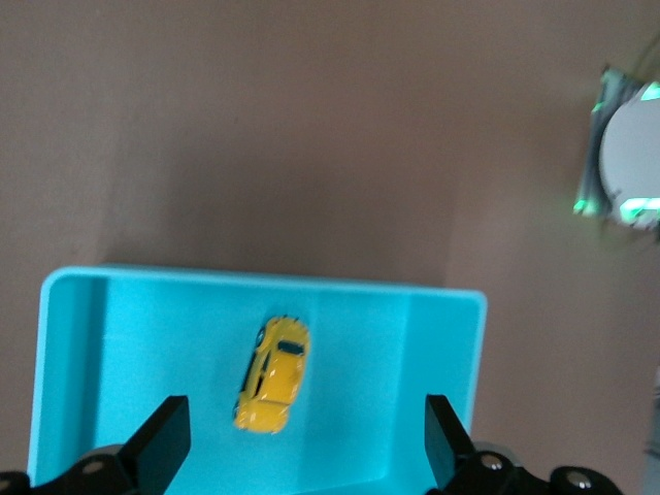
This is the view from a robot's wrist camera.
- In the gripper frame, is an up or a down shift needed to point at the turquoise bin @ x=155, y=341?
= down
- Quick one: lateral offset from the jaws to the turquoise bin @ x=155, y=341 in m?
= left 0.139
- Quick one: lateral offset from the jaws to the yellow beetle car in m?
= left 0.041
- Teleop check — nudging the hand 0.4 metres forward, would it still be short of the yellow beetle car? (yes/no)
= No.
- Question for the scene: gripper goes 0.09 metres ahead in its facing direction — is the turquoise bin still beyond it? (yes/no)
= Yes.
